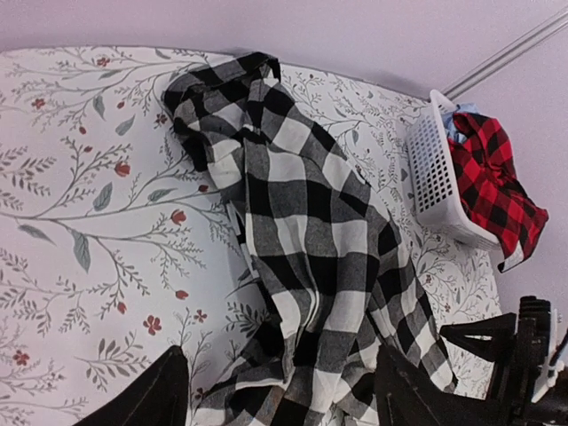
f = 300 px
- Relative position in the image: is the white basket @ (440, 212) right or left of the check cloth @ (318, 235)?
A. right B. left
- A.
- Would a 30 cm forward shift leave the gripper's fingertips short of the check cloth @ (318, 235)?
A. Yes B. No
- B.
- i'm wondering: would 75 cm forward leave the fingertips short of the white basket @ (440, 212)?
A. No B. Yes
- A.
